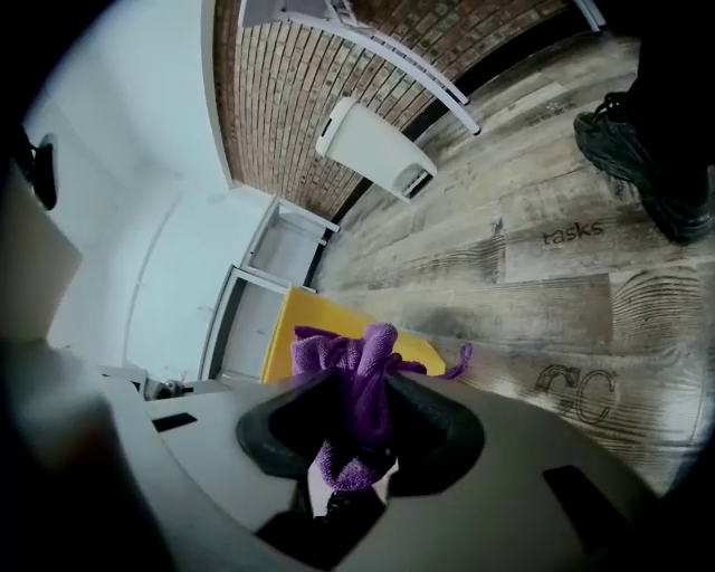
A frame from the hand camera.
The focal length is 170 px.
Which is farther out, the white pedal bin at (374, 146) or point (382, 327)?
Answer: The white pedal bin at (374, 146).
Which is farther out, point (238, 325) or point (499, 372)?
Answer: Point (238, 325).
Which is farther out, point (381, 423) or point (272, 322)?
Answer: Point (272, 322).
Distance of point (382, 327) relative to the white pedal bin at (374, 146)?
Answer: About 58.4cm.
